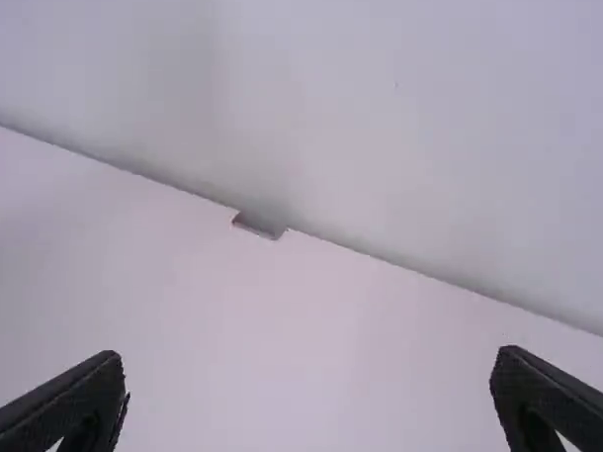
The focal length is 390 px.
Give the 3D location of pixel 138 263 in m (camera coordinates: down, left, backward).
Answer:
(0.040, 0.173, -0.413)

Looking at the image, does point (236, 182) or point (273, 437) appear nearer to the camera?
point (273, 437)

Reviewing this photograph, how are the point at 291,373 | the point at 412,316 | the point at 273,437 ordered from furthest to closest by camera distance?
the point at 412,316 > the point at 291,373 > the point at 273,437

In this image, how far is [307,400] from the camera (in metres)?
0.318

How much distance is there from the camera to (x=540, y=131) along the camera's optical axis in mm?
346

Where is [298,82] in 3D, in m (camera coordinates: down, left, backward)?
(-0.151, 0.004, -0.409)

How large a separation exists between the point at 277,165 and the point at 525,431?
41.8 cm

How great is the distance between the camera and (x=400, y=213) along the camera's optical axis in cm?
44.4

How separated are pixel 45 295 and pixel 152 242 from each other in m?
0.114

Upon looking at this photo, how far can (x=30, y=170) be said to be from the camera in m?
0.518

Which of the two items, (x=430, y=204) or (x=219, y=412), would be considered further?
(x=430, y=204)

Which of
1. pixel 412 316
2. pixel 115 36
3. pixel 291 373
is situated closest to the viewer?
pixel 291 373

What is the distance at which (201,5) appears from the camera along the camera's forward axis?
1.324 feet

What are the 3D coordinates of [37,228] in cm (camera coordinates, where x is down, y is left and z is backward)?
(0.3, 29.6, -43.5)

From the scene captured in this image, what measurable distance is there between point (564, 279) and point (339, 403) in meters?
0.285

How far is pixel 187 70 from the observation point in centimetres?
45.2

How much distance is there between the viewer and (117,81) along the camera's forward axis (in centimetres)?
49.9

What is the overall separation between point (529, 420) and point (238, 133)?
43.8 centimetres

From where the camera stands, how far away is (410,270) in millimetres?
457

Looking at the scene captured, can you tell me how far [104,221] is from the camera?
1.508 ft

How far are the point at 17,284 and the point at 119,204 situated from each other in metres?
0.148

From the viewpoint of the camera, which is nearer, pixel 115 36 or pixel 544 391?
pixel 544 391

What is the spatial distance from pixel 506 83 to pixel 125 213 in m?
0.434
